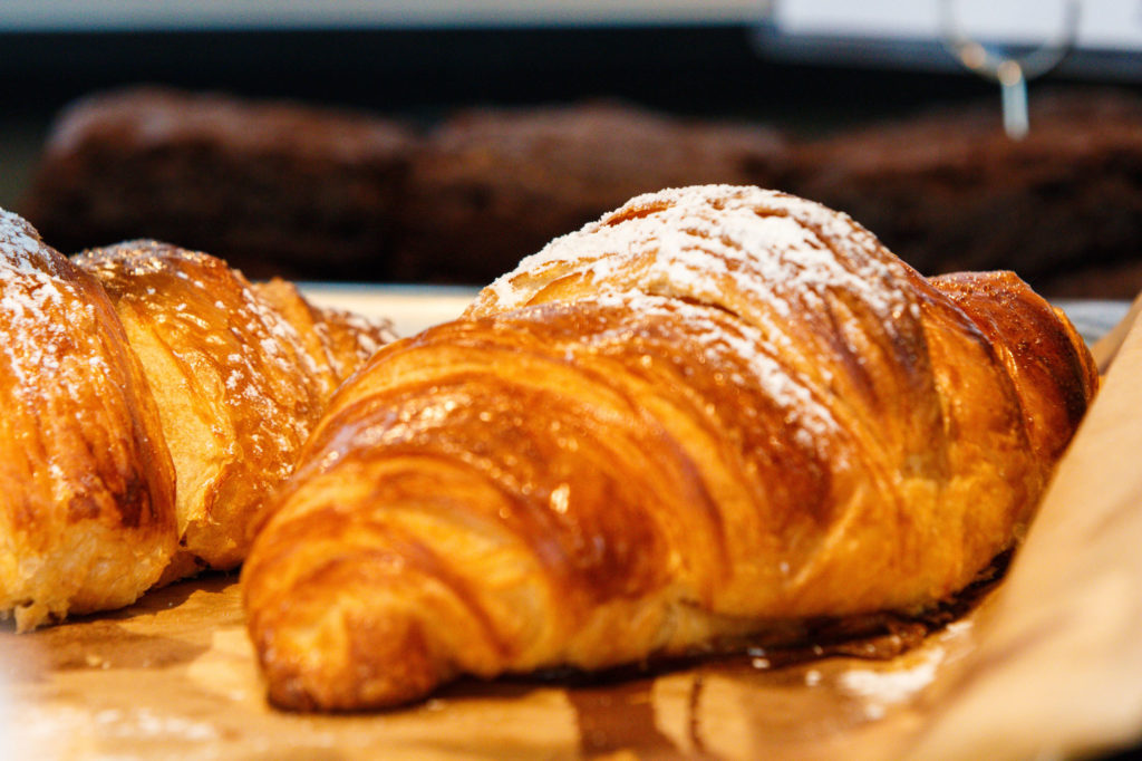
the spot at x=635, y=155 vs the croissant at x=659, y=455 nearer: the croissant at x=659, y=455
farther from viewpoint the spot at x=664, y=324 vs the dark brown baked good in background at x=557, y=179: the dark brown baked good in background at x=557, y=179
camera depth of the spot at x=23, y=498: 27.0 centimetres
Euclidean the dark brown baked good in background at x=557, y=179–the croissant at x=659, y=455: 25.5 centimetres
depth of the spot at x=308, y=528: 25.1 centimetres
